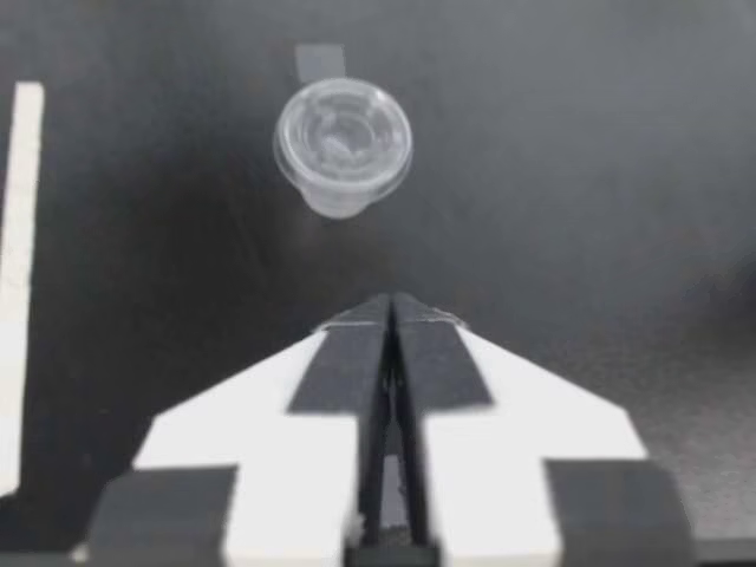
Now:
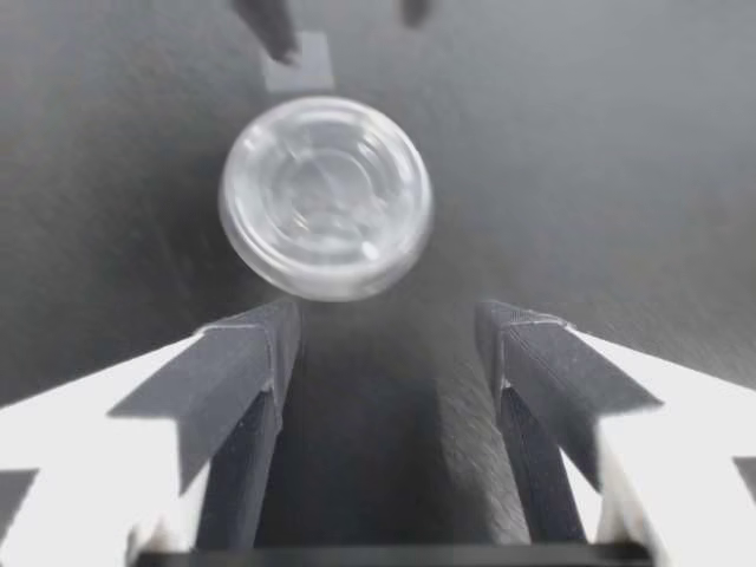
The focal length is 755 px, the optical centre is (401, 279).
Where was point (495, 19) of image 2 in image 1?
[463, 33]
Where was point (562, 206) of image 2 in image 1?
[509, 161]
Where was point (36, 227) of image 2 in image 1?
[142, 166]
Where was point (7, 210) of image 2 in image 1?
[122, 154]
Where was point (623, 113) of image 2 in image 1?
[554, 99]
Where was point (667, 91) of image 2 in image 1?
[586, 85]
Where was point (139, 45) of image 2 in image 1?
[211, 46]
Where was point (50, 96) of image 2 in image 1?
[149, 79]
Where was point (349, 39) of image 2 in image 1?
[358, 44]
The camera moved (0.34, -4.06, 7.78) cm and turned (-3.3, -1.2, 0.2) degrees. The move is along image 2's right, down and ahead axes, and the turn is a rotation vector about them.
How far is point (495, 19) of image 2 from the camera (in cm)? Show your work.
In image 1: (463, 33)
Lens distortion: small
Corrected for the turn = (463, 33) rotated by (3.3, 1.2, -0.2) degrees = (479, -17)
Parallax in y = -17 − 19 = -36 px
Pixels from centre = -17 − 279 = -296 px
Depth = (focal length × move down − pixels from centre × move ahead) / parallax = (755 × (-4.06) − (-296) × 7.78) / (-36) = (-3065.3 − (-2302.88)) / (-36) = -762.42 / (-36) = 21.2 cm
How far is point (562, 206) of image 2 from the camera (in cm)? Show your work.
In image 1: (509, 161)
Lens distortion: small
Corrected for the turn = (509, 161) rotated by (3.3, 1.2, -0.2) degrees = (526, 115)
Parallax in y = 115 − 206 = -91 px
Pixels from centre = 115 − 279 = -164 px
Depth = (focal length × move down − pixels from centre × move ahead) / parallax = (755 × (-4.06) − (-164) × 7.78) / (-91) = (-3065.3 − (-1275.92)) / (-91) = -1789.38 / (-91) = 19.7 cm
